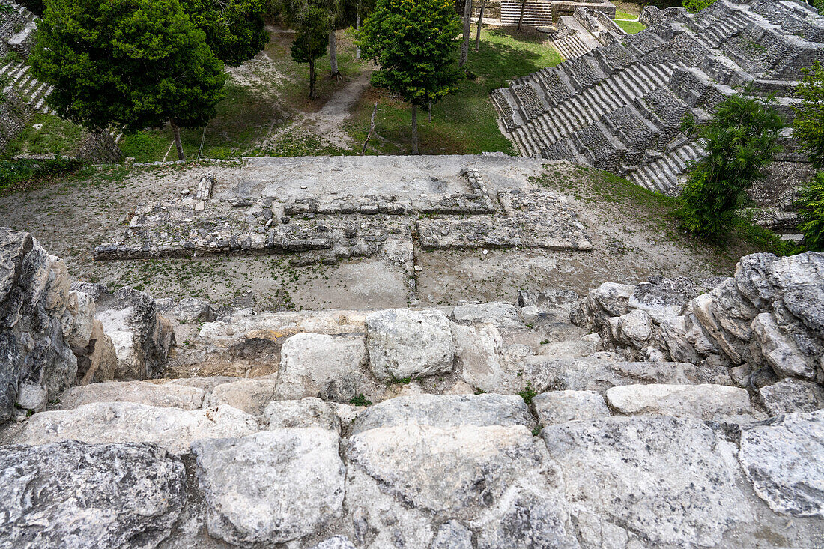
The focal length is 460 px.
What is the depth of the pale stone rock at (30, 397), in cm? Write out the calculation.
Endpoints: (17, 397), (48, 397)
Physical size ≈ 24.5 cm
Size in the image = 48 - 17 = 31 px
Depth = focal length * physical size / size in the image = 460 * 24.5 / 31 = 363.5 cm
